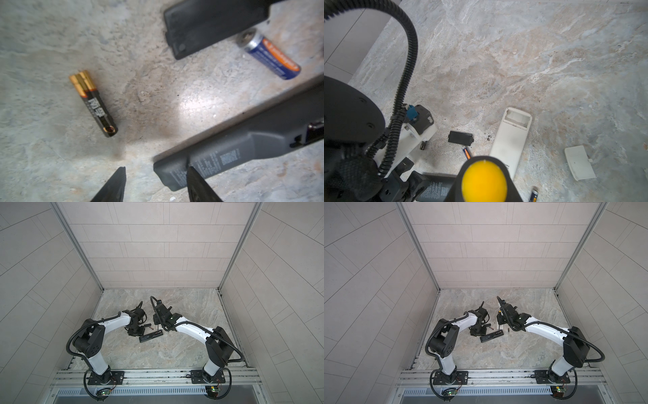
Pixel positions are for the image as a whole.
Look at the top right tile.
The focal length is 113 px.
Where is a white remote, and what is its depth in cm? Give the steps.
Location: (513, 139)
Endpoints: (495, 137), (523, 147)
Apparent size = √((523 − 495)² + (147 − 137)²) = 30 px
True size ≈ 5.5 cm
Distance = focal length × true size ÷ apparent size = 113 × 5.5 ÷ 30 = 20.7 cm
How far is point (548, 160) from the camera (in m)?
0.210
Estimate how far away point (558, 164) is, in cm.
20.6
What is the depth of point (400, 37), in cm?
40.3
